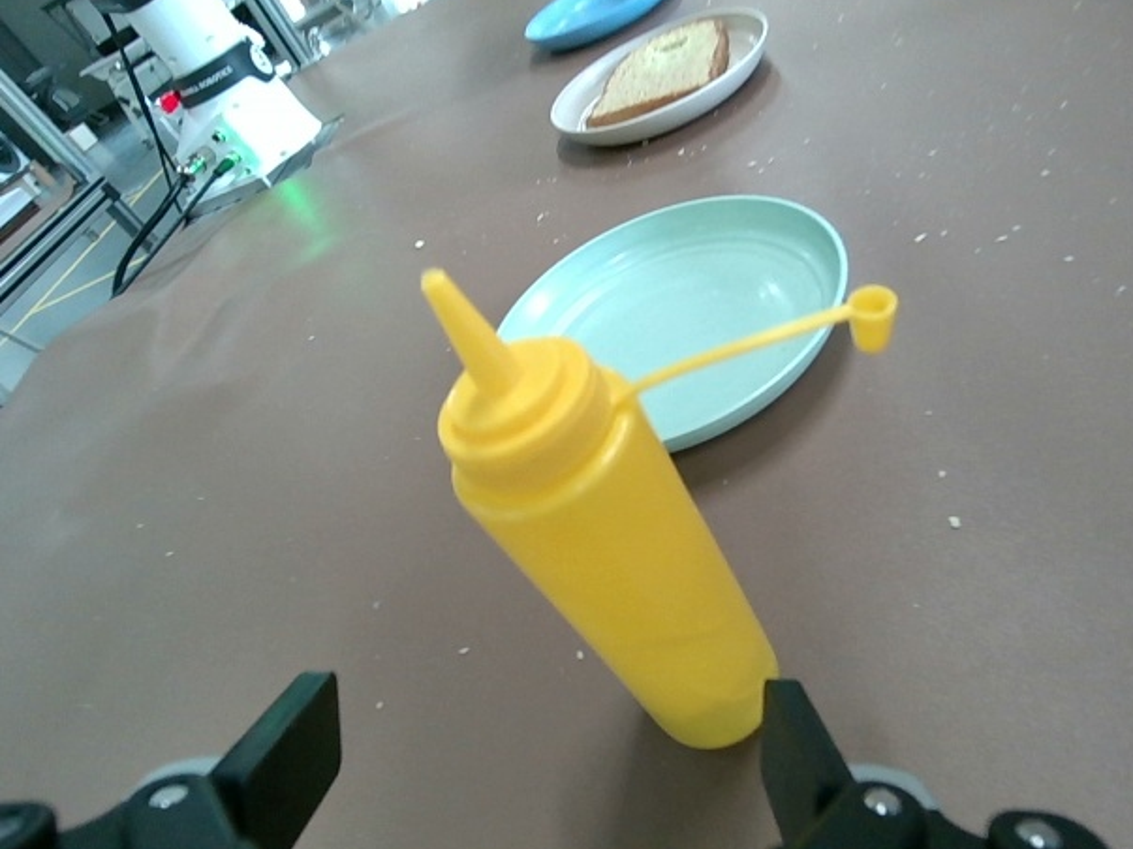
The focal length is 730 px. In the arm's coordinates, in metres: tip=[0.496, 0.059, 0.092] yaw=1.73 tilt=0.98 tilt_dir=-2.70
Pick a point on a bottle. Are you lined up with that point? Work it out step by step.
Bottle: at (566, 474)
Going straight down, the gripper lands at: (695, 826)
Gap right in the picture ≈ 0.020 m, after correcting for the viewing angle (in raw pixels, the point is left of the landing spot)
Gap up in the picture ≈ 0.026 m
Picture right, in the arm's axes = (cos(yaw), sin(yaw)) = (cos(1.73), sin(1.73)) = (-0.159, 0.987)
Picture up, in the arm's axes = (-sin(yaw), cos(yaw)) = (-0.987, -0.159)
Move = gap right × picture right + gap up × picture up = 0.020 × (-0.159, 0.987) + 0.026 × (-0.987, -0.159) = (-0.029, 0.016) m
Target = tip + move = (0.496, 0.059) + (-0.029, 0.016) = (0.467, 0.075) m
Distance to move = √((-0.029)² + 0.016²) = 0.033 m
Lined up (within 0.02 m)? 0.033 ≥ 0.02, so no
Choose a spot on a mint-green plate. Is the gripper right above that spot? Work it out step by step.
Mint-green plate: at (690, 277)
Going straight down, the gripper lands at: (695, 826)
Gap right in the picture ≈ 0.030 m
Gap up in the picture ≈ 0.291 m
Picture right, in the arm's axes = (cos(yaw), sin(yaw)) = (cos(1.73), sin(1.73)) = (-0.159, 0.987)
Picture up, in the arm's axes = (-sin(yaw), cos(yaw)) = (-0.987, -0.159)
Move = gap right × picture right + gap up × picture up = 0.030 × (-0.159, 0.987) + 0.291 × (-0.987, -0.159) = (-0.292, -0.017) m
Target = tip + move = (0.496, 0.059) + (-0.292, -0.017) = (0.204, 0.042) m
Distance to move = √((-0.292)² + (-0.017)²) = 0.292 m
Lined up (within 0.02 m)? 0.292 ≥ 0.02, so no
